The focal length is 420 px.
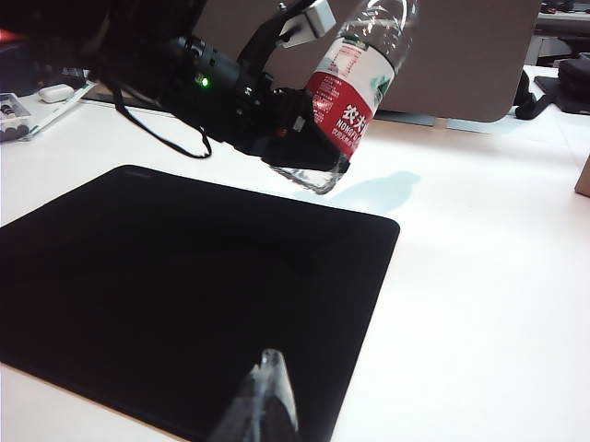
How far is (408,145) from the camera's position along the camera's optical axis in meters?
0.65

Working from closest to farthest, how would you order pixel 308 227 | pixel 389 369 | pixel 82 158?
pixel 389 369 → pixel 308 227 → pixel 82 158

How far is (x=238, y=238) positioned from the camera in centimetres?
40.6

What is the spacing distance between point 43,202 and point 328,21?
0.36 m

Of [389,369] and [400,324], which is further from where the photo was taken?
[400,324]

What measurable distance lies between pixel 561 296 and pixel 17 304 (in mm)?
436

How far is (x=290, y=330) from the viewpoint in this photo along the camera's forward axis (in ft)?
1.00

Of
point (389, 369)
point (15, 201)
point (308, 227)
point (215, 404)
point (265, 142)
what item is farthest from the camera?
point (15, 201)

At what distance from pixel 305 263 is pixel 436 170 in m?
0.29

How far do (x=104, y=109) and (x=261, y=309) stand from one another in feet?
1.99

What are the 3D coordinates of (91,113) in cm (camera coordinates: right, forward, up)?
(-36.1, 72.9, 18.3)

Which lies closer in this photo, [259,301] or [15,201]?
[259,301]

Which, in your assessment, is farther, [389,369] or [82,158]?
[82,158]

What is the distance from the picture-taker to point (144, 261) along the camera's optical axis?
1.206ft

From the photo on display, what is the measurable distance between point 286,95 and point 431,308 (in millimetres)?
201

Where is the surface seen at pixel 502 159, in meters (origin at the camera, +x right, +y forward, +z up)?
(0.295, 0.613, 0.087)

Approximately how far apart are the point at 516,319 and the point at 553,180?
310 mm

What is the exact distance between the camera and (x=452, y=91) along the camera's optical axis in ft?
2.25

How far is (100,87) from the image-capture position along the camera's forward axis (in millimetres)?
863

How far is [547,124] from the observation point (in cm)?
76.6

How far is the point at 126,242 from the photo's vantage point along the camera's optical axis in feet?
1.29

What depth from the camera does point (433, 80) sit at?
687 mm

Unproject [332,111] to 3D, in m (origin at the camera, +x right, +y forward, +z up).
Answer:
(0.027, 0.349, 0.090)
